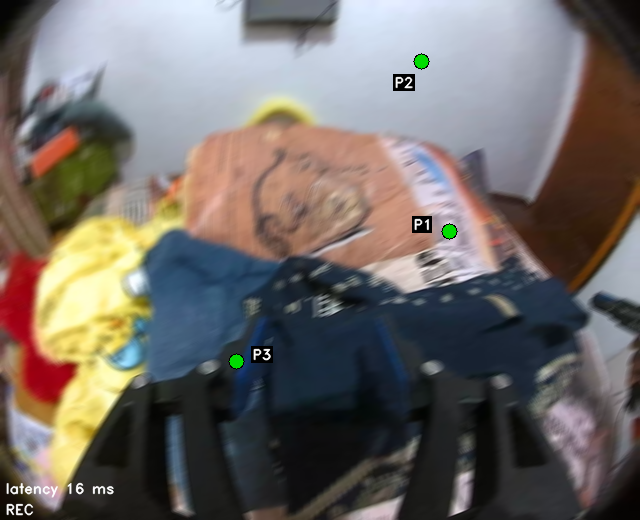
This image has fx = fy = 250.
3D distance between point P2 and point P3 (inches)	56
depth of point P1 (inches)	15
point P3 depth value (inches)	3
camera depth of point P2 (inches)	35
